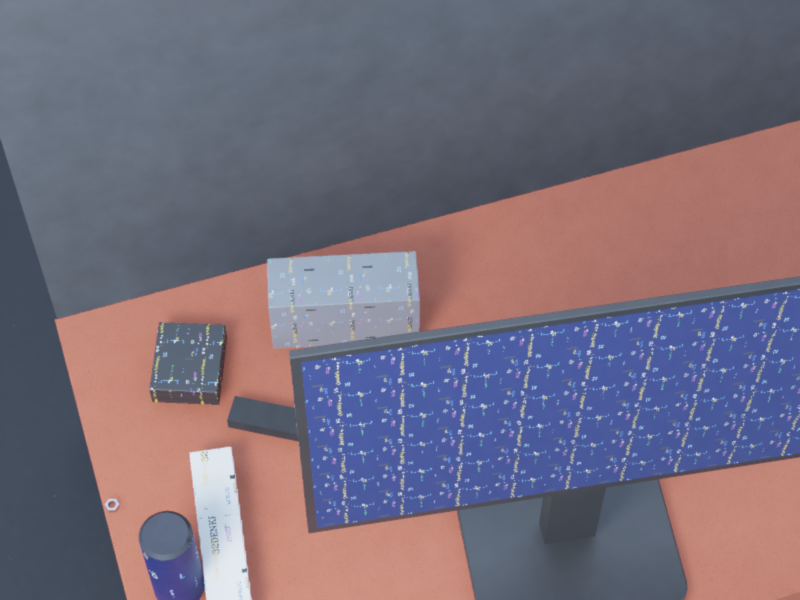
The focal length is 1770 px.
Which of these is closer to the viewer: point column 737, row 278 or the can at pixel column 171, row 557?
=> the can at pixel column 171, row 557
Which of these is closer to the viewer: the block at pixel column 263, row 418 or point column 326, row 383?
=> point column 326, row 383
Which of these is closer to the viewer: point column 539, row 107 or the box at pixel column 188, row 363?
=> the box at pixel column 188, row 363
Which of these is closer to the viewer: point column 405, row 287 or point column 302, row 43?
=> point column 405, row 287
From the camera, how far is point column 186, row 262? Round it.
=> about 2.5 meters
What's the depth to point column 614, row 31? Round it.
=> about 2.4 meters
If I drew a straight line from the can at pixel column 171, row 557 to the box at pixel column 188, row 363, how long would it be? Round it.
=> about 0.3 meters
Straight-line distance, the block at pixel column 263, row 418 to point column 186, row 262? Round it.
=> about 0.7 meters
